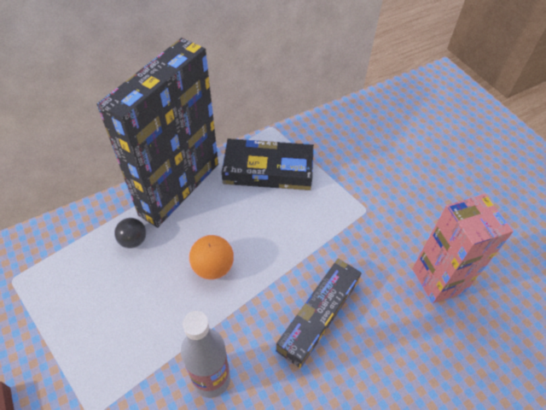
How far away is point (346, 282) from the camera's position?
82.5cm

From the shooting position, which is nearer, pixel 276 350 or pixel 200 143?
pixel 276 350

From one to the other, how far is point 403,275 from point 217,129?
2.556 ft

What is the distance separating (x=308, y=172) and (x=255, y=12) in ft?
1.608

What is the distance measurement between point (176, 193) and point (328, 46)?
75.2cm

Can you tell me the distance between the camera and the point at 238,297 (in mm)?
848

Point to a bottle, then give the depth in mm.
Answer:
(205,356), 622 mm

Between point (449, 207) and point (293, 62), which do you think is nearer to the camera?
point (449, 207)

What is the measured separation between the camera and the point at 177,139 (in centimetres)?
83.8

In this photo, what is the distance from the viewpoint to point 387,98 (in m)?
1.151

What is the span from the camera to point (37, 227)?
0.924 metres

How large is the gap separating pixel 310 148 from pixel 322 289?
317mm

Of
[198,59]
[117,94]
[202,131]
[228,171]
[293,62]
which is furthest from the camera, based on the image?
[293,62]

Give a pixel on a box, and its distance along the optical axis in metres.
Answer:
[461, 247], 0.715 metres

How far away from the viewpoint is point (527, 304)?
2.792ft

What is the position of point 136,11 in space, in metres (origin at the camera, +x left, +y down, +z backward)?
(0.294, -0.417, -1.043)

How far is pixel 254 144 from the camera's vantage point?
1002 millimetres

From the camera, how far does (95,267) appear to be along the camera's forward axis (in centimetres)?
87.6

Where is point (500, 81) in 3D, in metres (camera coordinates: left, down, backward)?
(-1.075, -0.583, -2.287)
